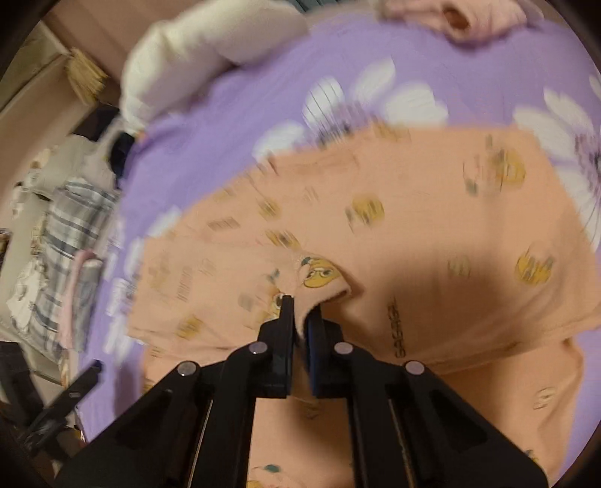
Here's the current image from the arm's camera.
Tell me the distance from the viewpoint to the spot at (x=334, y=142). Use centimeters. 19.7 cm, roughly.
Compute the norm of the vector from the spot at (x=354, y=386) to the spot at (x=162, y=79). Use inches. About 18.7 in, straight-line.
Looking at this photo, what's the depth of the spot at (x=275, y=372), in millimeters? Looks like 73 mm.
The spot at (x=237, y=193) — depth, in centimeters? 22.9 cm or so.
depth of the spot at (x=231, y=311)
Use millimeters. The depth is 155 mm.
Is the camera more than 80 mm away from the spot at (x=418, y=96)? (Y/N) Y
